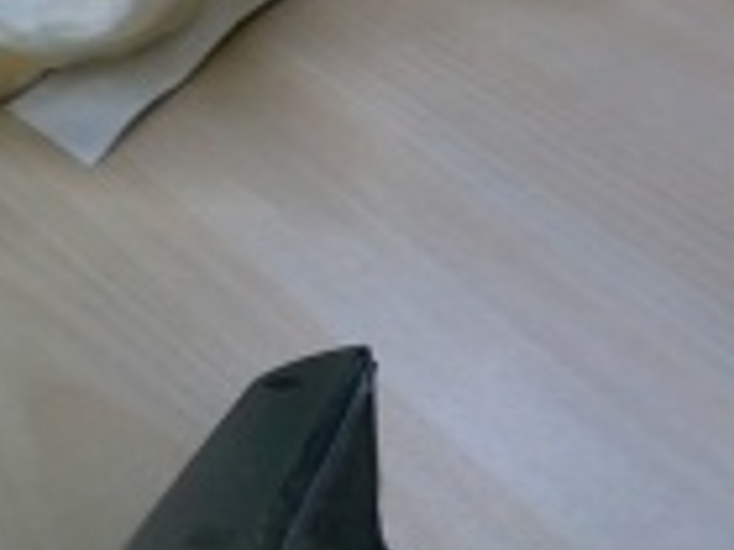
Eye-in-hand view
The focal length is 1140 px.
nearest to cam (the point at (x=144, y=34)|the point at (x=715, y=39)): The point at (x=715, y=39).
distance from camera to the point at (x=55, y=180): 22 centimeters.
the point at (x=416, y=468) / the point at (x=39, y=510) distance: 6 centimeters.
camera-to-point at (x=678, y=159) distance: 17 centimeters.
the point at (x=500, y=495) depth value: 15 centimeters.
the point at (x=416, y=468) z distance from camera: 15 centimeters.
